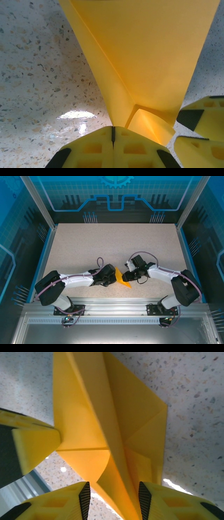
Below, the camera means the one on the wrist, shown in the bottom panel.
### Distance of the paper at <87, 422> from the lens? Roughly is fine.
approximately 12 centimetres

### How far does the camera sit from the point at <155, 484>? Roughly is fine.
approximately 8 centimetres

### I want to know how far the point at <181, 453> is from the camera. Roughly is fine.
approximately 10 centimetres

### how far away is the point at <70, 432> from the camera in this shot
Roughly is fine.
approximately 12 centimetres

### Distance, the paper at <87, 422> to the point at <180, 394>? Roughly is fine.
approximately 8 centimetres

